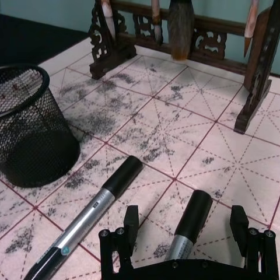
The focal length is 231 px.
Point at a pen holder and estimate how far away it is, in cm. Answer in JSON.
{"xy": [23, 133], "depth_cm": 19.8}
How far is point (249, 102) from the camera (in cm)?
26.1
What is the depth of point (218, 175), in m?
0.24
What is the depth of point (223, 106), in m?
0.32
